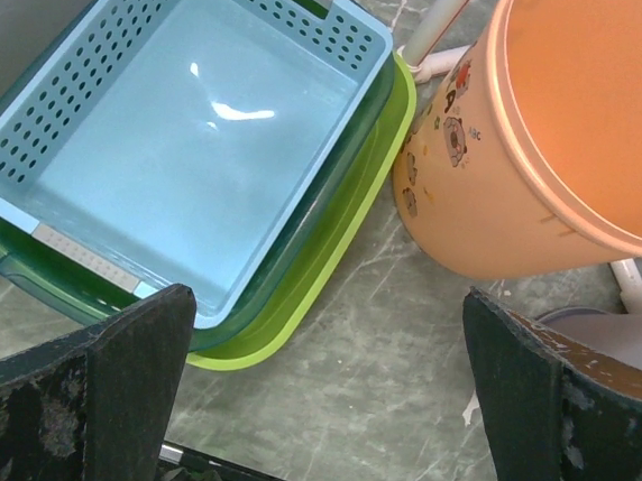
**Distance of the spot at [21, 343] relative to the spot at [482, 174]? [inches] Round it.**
16 in.

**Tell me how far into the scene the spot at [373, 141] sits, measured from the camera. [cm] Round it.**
48 cm.

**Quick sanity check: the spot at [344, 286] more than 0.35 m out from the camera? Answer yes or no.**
Yes.

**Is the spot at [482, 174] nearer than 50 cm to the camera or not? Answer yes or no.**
Yes.

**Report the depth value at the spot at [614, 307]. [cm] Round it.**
56 cm.

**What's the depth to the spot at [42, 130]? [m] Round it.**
0.39 m.

